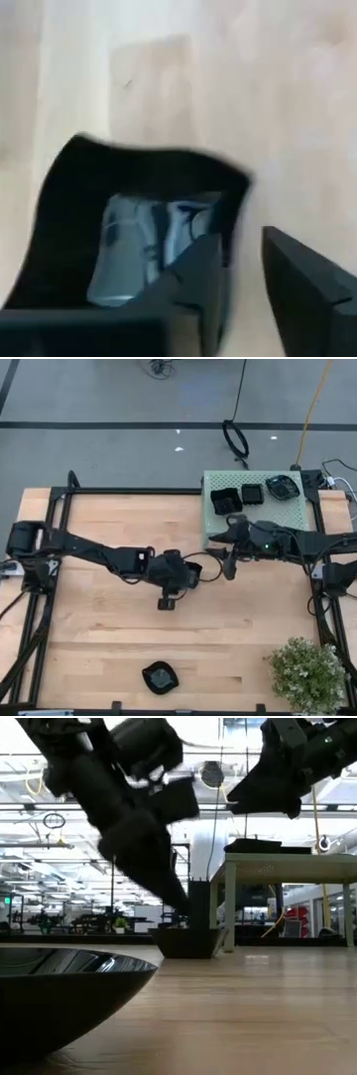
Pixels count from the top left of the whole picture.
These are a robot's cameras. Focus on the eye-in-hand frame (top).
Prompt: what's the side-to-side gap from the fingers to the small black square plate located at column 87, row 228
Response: Estimate: 7.0 cm left.

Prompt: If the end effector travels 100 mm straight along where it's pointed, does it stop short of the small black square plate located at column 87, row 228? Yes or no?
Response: no

